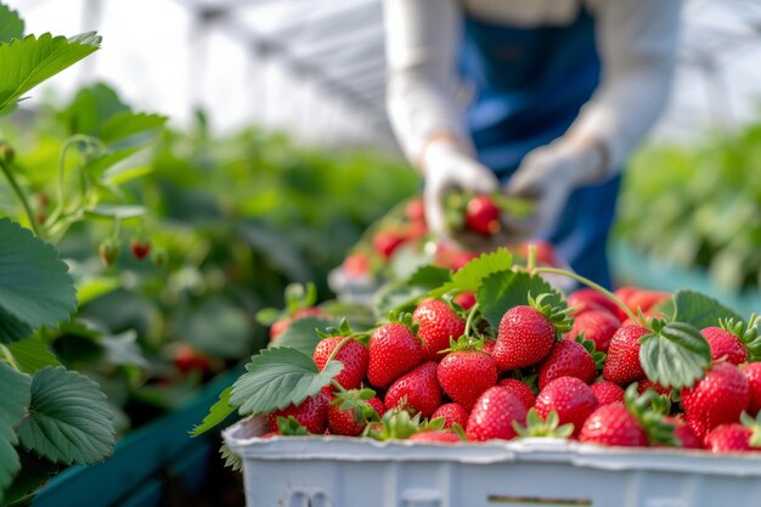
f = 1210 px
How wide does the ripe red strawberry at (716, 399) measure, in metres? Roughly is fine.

about 0.03 metres

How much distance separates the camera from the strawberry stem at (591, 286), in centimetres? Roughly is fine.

about 84 centimetres

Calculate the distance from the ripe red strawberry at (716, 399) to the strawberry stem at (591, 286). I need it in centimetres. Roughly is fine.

about 16 centimetres

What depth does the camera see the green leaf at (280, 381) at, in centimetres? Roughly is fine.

about 73 centimetres

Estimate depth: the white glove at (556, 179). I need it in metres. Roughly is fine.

about 1.28 metres

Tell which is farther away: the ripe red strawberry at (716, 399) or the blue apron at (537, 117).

the blue apron

